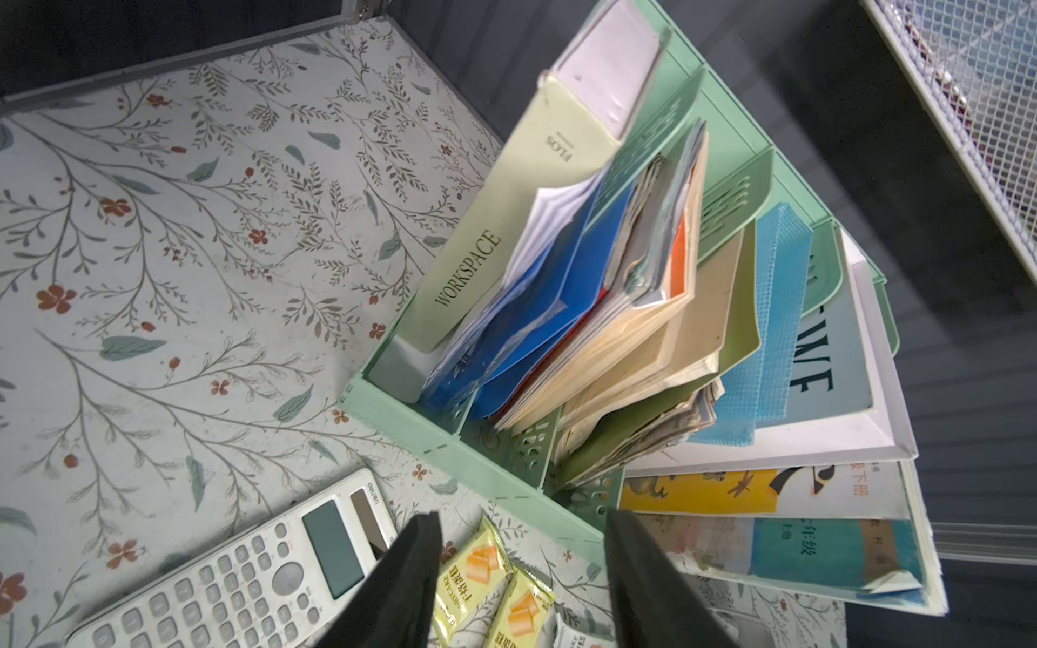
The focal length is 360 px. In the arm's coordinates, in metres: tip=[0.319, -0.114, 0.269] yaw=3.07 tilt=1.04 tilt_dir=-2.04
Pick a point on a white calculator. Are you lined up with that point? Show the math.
White calculator: pixel (261, 592)
Where the gripper would land if lowered straight down: (342, 519)
Offset right in the picture ~ -0.042 m
Offset up in the picture ~ -0.040 m
Picture right, in the arm's axes = (cos(yaw), sin(yaw)) = (cos(3.07), sin(3.07)) = (-0.997, 0.072)
Picture up, in the arm's axes = (-sin(yaw), cos(yaw)) = (-0.072, -0.997)
Move = offset right * picture right + offset up * picture up = -0.042 * (-0.997, 0.072) + (-0.040) * (-0.072, -0.997) = (0.045, 0.037) m
Goal = tip + move = (0.319, -0.114) + (0.045, 0.037) = (0.364, -0.077) m
Distance to move = sqrt(0.045**2 + 0.037**2) = 0.058 m
Lined up (within 0.02 m)? 0.058 >= 0.02, so no
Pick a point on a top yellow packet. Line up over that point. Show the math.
Top yellow packet: pixel (477, 568)
Where the gripper would land if lowered straight down: (342, 519)
Offset right in the picture ~ 0.116 m
Offset up in the picture ~ -0.037 m
Picture right, in the arm's axes = (cos(yaw), sin(yaw)) = (cos(3.07), sin(3.07)) = (-0.997, 0.072)
Picture up, in the arm's axes = (-sin(yaw), cos(yaw)) = (-0.072, -0.997)
Move = offset right * picture right + offset up * picture up = 0.116 * (-0.997, 0.072) + (-0.037) * (-0.072, -0.997) = (-0.113, 0.045) m
Goal = tip + move = (0.319, -0.114) + (-0.113, 0.045) = (0.206, -0.069) m
Distance to move = sqrt((-0.113)**2 + 0.045**2) = 0.122 m
Lined up before moving (within 0.02 m)? 0.122 >= 0.02, so no
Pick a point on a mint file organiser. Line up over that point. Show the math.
Mint file organiser: pixel (747, 171)
Where the gripper would land if lowered straight down: (342, 519)
Offset right in the picture ~ 0.212 m
Offset up in the picture ~ 0.231 m
Picture right, in the arm's axes = (cos(yaw), sin(yaw)) = (cos(3.07), sin(3.07)) = (-0.997, 0.072)
Picture up, in the arm's axes = (-sin(yaw), cos(yaw)) = (-0.072, -0.997)
Move = offset right * picture right + offset up * picture up = 0.212 * (-0.997, 0.072) + 0.231 * (-0.072, -0.997) = (-0.228, -0.215) m
Goal = tip + move = (0.319, -0.114) + (-0.228, -0.215) = (0.091, -0.329) m
Distance to move = sqrt((-0.228)**2 + (-0.215)**2) = 0.313 m
Lined up before moving (within 0.02 m)? 0.313 >= 0.02, so no
